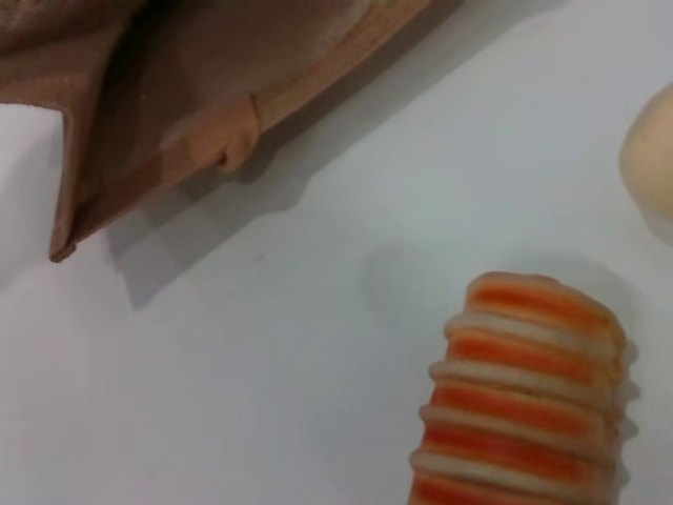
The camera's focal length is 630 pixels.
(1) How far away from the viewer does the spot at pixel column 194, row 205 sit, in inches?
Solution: About 13.5in.
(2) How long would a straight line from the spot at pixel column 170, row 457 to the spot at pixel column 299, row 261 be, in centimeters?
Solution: About 10.3cm.
